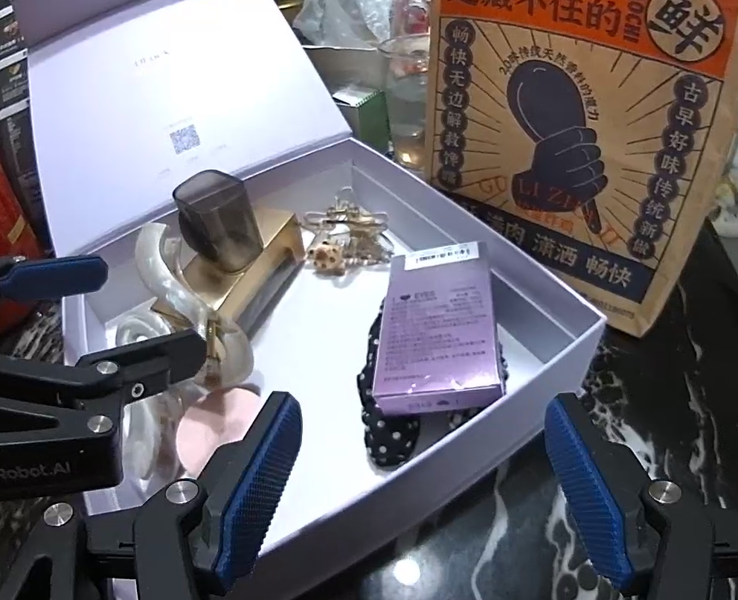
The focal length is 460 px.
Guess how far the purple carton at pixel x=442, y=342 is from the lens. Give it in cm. 18.6
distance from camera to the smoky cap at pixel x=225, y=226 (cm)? 22.3
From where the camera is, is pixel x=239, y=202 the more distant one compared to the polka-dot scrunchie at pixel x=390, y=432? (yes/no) Yes
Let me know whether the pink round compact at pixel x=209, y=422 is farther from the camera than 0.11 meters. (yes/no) Yes
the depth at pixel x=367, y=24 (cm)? 37.7
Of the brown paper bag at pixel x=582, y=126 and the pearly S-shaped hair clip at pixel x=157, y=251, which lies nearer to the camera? brown paper bag
